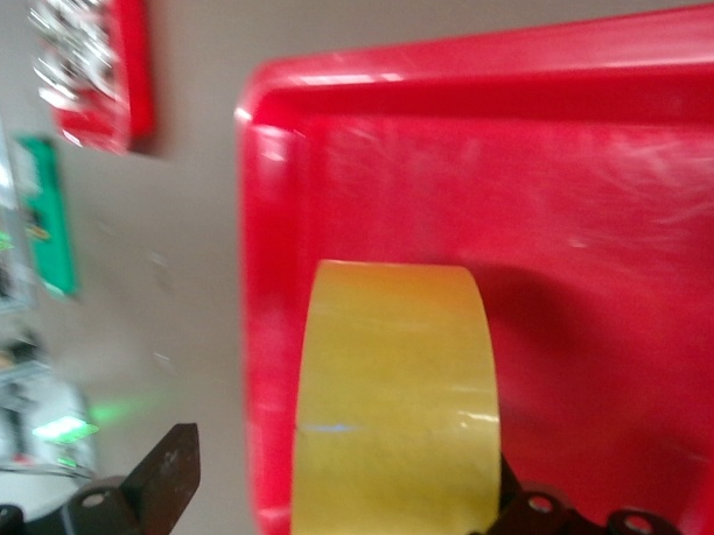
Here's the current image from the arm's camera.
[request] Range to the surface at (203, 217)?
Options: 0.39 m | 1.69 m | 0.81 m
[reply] 0.39 m
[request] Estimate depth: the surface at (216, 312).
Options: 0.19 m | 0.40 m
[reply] 0.40 m
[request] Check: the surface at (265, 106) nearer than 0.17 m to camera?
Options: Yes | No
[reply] No
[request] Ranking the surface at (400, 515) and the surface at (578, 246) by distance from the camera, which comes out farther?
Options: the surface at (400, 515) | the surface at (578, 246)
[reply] the surface at (578, 246)
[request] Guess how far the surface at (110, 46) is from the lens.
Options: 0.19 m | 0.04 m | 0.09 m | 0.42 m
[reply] 0.42 m
